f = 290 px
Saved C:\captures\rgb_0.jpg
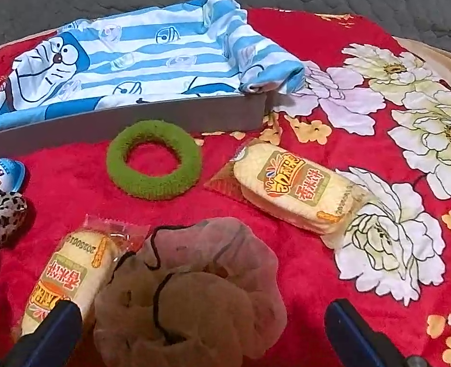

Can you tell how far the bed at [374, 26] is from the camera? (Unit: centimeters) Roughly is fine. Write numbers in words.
forty-four centimetres

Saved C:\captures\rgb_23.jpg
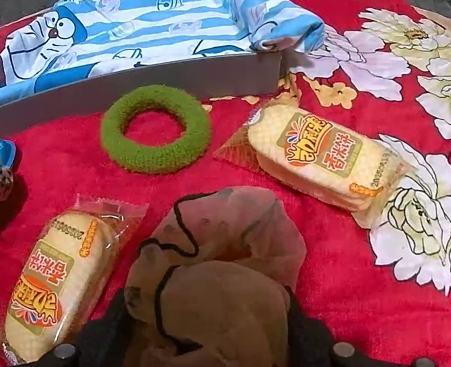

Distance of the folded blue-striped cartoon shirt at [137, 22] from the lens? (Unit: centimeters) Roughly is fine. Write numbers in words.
thirty-two centimetres

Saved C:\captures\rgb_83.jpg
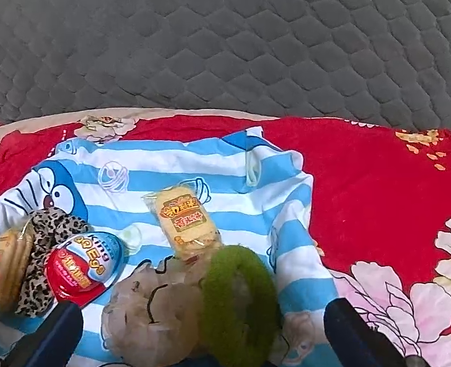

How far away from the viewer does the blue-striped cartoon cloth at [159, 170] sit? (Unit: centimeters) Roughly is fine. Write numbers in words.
twenty-nine centimetres

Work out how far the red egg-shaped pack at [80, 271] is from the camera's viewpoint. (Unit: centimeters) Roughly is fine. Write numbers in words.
nineteen centimetres

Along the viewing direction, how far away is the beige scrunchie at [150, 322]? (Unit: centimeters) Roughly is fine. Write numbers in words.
sixteen centimetres

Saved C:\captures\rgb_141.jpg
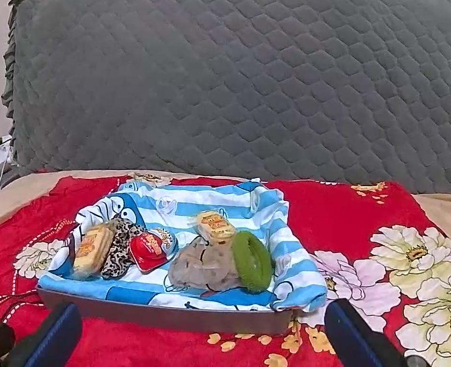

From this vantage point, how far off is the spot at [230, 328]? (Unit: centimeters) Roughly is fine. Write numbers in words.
twenty-eight centimetres

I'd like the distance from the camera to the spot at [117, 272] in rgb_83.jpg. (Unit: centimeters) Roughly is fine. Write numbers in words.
twenty-two centimetres

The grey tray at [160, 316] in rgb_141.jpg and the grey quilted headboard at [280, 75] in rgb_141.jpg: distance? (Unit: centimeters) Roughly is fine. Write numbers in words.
fifty-seven centimetres

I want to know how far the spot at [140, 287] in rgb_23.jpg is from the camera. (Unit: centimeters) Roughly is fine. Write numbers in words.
nine centimetres

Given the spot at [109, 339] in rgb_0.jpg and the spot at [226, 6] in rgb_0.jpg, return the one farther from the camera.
the spot at [226, 6] in rgb_0.jpg

